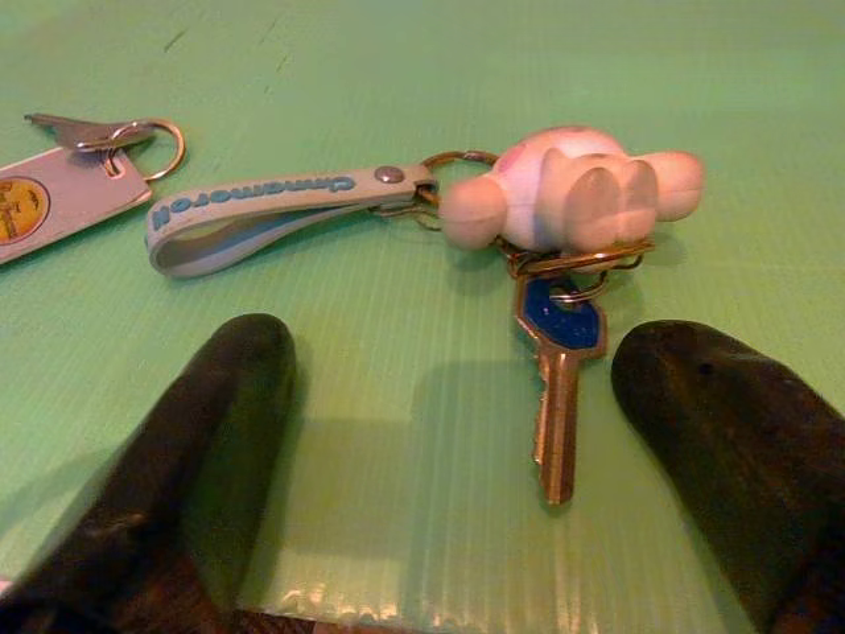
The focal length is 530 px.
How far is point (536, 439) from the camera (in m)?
0.090
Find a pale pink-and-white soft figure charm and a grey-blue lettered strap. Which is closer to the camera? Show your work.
Pale pink-and-white soft figure charm: at (568, 198), depth ≈ 9.5 cm
Grey-blue lettered strap: at (264, 204), depth ≈ 11.6 cm
Comparison: 9.5 < 11.6
Answer: pale pink-and-white soft figure charm
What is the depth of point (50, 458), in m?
0.093
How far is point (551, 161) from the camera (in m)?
0.099
